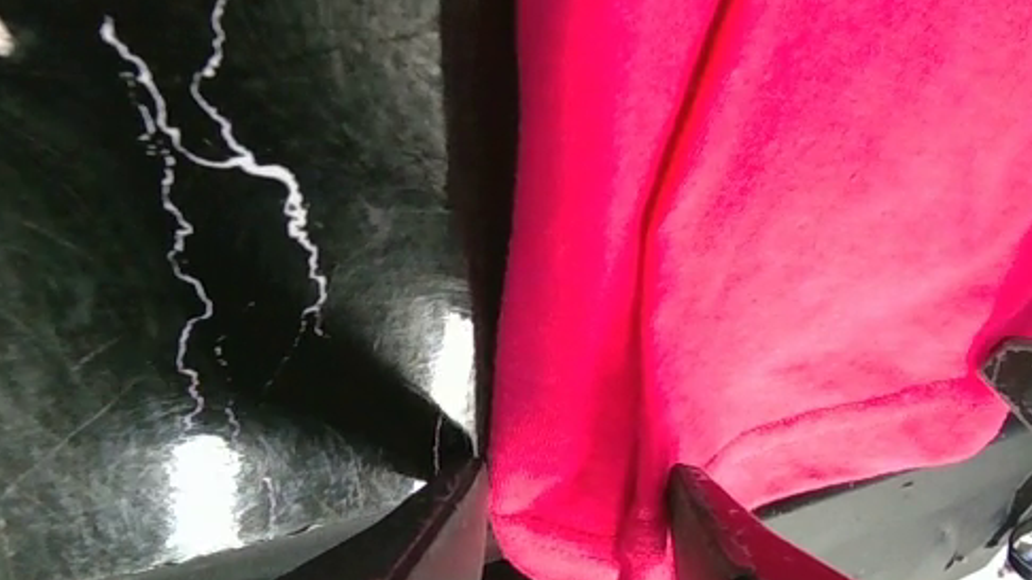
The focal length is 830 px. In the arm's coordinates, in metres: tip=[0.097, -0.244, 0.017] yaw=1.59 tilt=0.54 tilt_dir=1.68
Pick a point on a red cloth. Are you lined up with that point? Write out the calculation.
Red cloth: pixel (844, 103)
Where the gripper would land: (570, 484)
Offset right in the image ~ 0.052 m
Offset up in the image ~ 0.059 m
Image right, in the arm's axes = (cos(yaw), sin(yaw)) = (cos(1.59), sin(1.59)) = (-0.019, 1.000)
Image up, in the arm's axes = (-sin(yaw), cos(yaw)) = (-1.000, -0.019)
Move = offset right * image right + offset up * image up = 0.052 * (-0.019, 1.000) + 0.059 * (-1.000, -0.019) = (-0.060, 0.051) m
Goal = tip + move = (0.097, -0.244) + (-0.060, 0.051) = (0.037, -0.193) m
Length of the move = sqrt((-0.060)**2 + 0.051**2) = 0.079 m
Lined up (within 0.02 m)? 0.079 >= 0.02, so no
